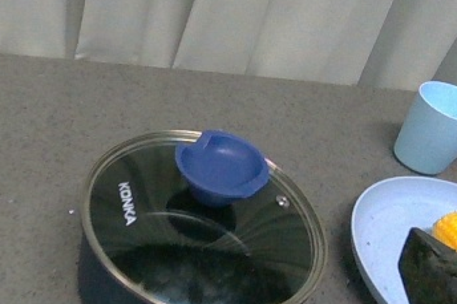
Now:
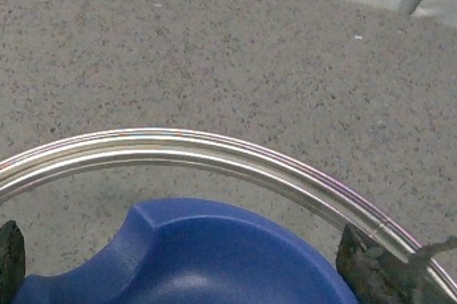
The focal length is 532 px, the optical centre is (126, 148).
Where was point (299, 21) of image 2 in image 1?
[5, 72]
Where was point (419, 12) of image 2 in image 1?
[76, 57]
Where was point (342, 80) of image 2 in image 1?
[31, 99]
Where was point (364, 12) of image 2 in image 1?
[45, 61]
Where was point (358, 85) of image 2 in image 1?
[40, 100]
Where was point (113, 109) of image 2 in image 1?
out of view
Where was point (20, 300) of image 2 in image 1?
on the gripper
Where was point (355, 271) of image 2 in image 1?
on the gripper
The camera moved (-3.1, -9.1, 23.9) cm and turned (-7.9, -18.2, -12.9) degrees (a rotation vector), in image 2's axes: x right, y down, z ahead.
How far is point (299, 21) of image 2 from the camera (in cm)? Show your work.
In image 1: (5, 72)
Lens distortion: small
Corrected for the turn = (5, 72) rotated by (7.9, 18.2, 12.9) degrees = (203, -10)
Parallax in x = 203 − 299 = -96 px
Pixels from centre = 203 − 126 = 77 px
Depth = (focal length × move right − pixels from centre × move ahead) / parallax = (532 × (-3.1) − 77 × 23.9) / (-96) = (-1649.2 − 1840.3) / (-96) = -3489.5 / (-96) = 36.3 cm
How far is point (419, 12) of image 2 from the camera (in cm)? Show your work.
In image 1: (76, 57)
Lens distortion: small
Corrected for the turn = (76, 57) rotated by (7.9, 18.2, 12.9) degrees = (279, -14)
Parallax in x = 279 − 419 = -140 px
Pixels from centre = 279 − 126 = 153 px
Depth = (focal length × move right − pixels from centre × move ahead) / parallax = (532 × (-3.1) − 153 × 23.9) / (-140) = (-1649.2 − 3656.7) / (-140) = -5305.9 / (-140) = 37.9 cm
